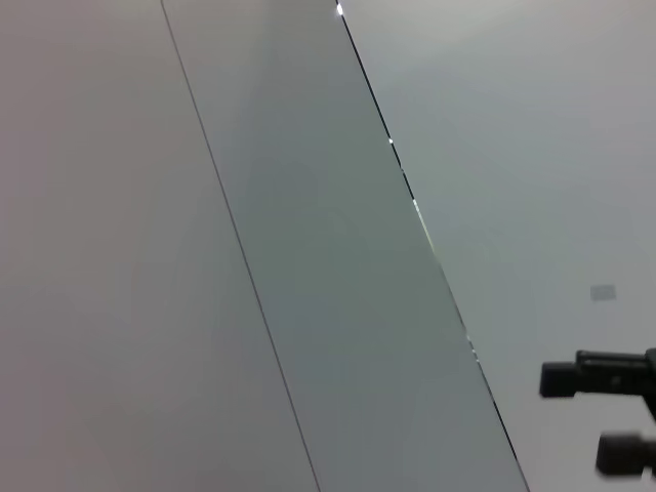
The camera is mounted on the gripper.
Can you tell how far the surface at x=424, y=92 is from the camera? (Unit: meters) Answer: Approximately 0.88 m
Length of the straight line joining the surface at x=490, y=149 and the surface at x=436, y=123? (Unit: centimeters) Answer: Approximately 8 cm
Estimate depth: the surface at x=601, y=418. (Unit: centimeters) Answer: Approximately 80 cm
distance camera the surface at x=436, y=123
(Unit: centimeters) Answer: Approximately 87 cm
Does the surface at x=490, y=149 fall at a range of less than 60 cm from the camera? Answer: Nope
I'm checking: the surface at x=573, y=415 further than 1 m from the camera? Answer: Nope
